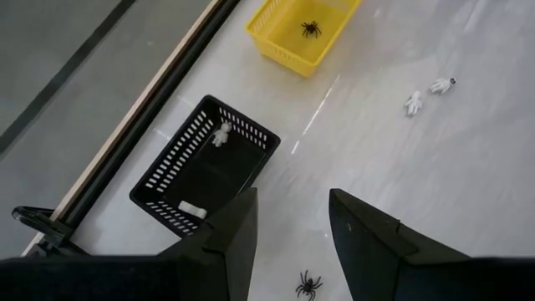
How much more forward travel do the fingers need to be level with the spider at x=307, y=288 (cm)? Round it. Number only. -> 15
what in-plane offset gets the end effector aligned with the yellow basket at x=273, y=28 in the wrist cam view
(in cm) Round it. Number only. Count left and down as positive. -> +1, -9
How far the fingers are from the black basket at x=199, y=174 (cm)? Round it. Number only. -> 28
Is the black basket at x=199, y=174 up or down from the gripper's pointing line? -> down
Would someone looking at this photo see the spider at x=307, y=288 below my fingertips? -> yes
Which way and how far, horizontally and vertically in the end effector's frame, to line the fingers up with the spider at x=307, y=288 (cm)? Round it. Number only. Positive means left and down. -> -3, +21
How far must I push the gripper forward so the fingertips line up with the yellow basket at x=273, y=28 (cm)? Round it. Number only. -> 36
